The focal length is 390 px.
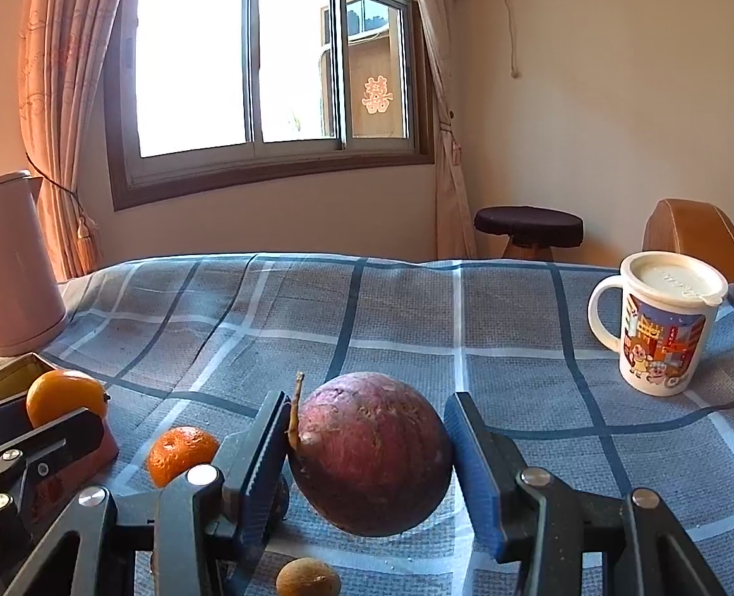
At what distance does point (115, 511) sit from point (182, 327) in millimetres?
339

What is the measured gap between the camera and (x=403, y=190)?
2109 mm

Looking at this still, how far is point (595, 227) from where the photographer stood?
2015 mm

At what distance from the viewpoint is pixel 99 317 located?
0.411 metres

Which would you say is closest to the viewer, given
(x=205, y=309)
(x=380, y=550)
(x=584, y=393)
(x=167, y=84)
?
(x=380, y=550)

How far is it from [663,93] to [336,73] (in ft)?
5.910

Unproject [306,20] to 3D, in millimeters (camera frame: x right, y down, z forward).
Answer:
(-286, -1310, 1472)

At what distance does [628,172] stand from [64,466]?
2.444 m

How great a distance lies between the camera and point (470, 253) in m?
2.393

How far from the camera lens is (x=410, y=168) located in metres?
2.118

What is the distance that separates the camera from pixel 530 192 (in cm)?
222.2

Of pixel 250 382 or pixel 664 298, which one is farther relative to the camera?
pixel 250 382

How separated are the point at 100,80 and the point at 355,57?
137.6 cm

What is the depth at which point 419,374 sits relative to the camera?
0.308 metres

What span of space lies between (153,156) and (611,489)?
55.29 inches

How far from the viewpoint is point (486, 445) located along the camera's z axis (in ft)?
0.289

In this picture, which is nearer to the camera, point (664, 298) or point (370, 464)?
point (370, 464)

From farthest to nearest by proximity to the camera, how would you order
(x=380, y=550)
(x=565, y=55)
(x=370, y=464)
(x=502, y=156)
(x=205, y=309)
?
(x=502, y=156) → (x=565, y=55) → (x=205, y=309) → (x=380, y=550) → (x=370, y=464)

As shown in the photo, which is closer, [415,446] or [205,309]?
[415,446]

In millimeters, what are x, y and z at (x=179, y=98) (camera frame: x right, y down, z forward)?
(-684, -732, 1163)

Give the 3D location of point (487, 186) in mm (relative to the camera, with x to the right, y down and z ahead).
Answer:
(795, -733, 2394)

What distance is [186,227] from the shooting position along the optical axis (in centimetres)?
122.8

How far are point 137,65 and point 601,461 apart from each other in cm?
152.5
